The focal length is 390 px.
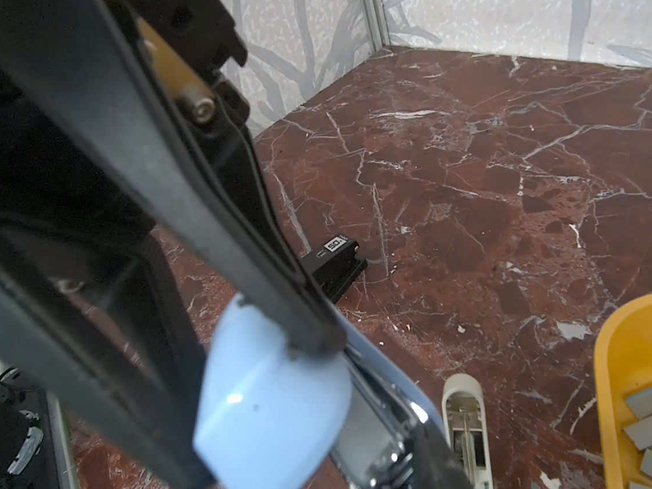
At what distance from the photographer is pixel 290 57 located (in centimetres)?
72.0

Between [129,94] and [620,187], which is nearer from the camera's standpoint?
[129,94]

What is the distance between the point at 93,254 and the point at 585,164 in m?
0.430

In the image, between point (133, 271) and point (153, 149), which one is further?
point (133, 271)

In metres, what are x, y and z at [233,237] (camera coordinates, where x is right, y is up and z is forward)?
(-0.015, 0.001, 0.065)

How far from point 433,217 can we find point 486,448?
0.228m

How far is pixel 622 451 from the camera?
0.730ft

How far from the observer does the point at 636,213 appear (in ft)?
1.055

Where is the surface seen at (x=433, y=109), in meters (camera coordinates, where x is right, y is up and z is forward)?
(0.155, 0.182, 0.540)

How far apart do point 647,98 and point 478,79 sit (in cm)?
21.3

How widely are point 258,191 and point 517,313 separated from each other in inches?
10.65

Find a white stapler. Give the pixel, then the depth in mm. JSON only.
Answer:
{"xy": [464, 425], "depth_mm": 215}

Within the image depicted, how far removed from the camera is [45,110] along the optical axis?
66 millimetres

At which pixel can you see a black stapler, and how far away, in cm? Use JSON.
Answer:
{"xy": [335, 261], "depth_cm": 35.9}

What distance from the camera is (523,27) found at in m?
0.571

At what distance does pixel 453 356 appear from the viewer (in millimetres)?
297

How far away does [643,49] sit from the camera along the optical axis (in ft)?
1.541

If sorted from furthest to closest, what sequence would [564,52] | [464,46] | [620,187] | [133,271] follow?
1. [464,46]
2. [564,52]
3. [620,187]
4. [133,271]

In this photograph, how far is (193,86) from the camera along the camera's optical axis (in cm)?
9.9
